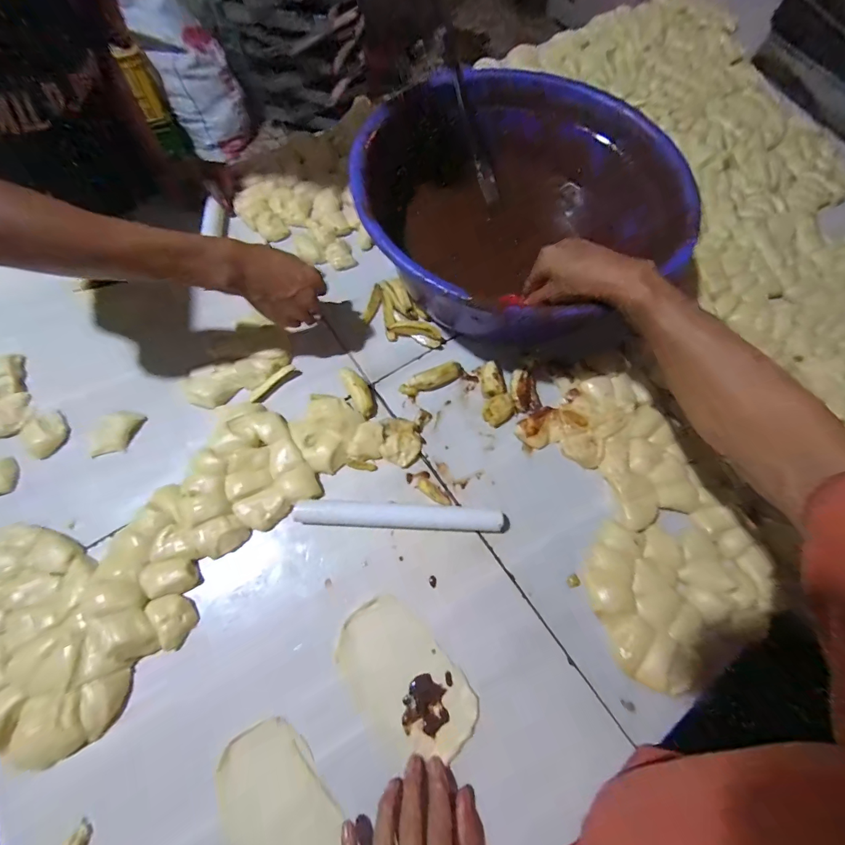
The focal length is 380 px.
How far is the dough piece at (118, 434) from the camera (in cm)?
46.9
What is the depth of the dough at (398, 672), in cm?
38.7
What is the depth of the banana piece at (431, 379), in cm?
50.7
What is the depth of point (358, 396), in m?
0.484
